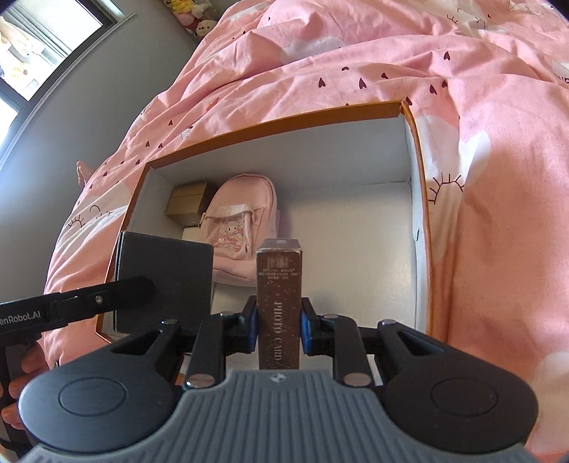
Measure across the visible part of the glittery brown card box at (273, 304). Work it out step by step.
Real size ≈ 2.0 cm
Edge pixels: (257, 304), (301, 304)
Size in pixels = 301 - 257 = 44 px
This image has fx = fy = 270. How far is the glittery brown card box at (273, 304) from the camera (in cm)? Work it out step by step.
Depth = focal length * real size / size in pixels = 270 * 2.0 / 44 = 12.3 cm
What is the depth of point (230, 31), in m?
0.649
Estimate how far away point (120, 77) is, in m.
1.163
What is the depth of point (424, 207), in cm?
14.9
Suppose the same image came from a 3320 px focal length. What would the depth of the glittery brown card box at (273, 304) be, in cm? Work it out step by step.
Depth = focal length * real size / size in pixels = 3320 * 2.0 / 44 = 150.9 cm
